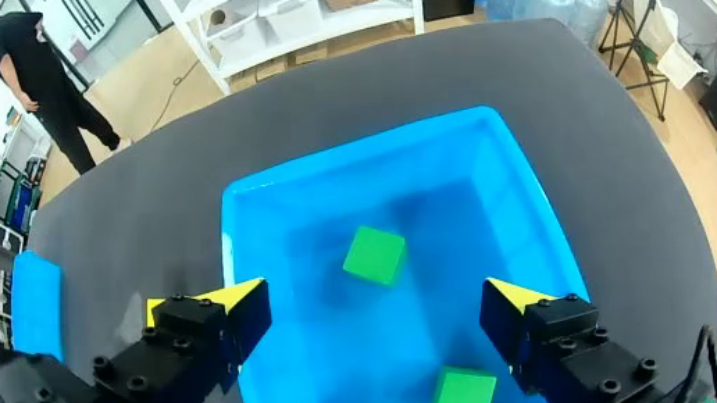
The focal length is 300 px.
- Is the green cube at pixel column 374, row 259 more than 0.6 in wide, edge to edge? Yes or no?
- Yes
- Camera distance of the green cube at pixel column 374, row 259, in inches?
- About 6.5 in
